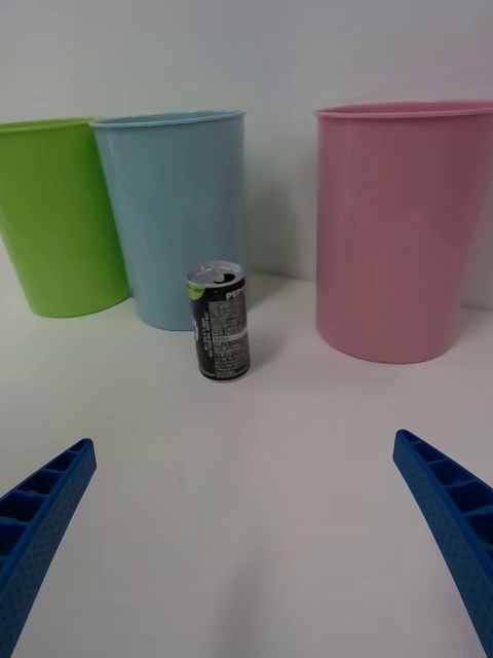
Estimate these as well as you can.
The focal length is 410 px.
Q1. From the camera, how far is the pink bin at (406, 226)? Report lengths in mm.
A1. 325

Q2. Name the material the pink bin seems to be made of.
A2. Smooth plastic, or possibly painted metal

Q3. If you measured from the camera, would the can at (220, 320) or the light blue bin at (176, 216) be closer?
A3. can

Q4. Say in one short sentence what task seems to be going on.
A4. The gripper seems to be about to pick up the drink can, perhaps to put it in one of the bins.

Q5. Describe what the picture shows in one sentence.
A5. A small, dark, opened drink can stands on a white surface in front of green, light blue and pink bins, with the blue fingers of a gripper at the lower edges.

Q6. Tell me the distance between the can at (220, 320) and the pink bin at (406, 226). Report lengths in mm.
A6. 171

